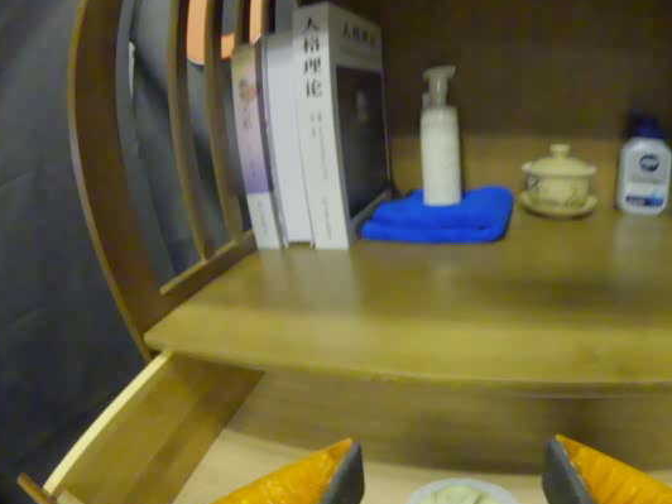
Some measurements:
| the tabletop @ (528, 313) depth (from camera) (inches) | 9 |
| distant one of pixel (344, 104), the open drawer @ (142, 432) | pixel (344, 104) |
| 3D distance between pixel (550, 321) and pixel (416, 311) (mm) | 85 |
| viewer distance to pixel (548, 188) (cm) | 38 |
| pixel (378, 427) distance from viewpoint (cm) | 31 |
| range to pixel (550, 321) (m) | 0.21 |
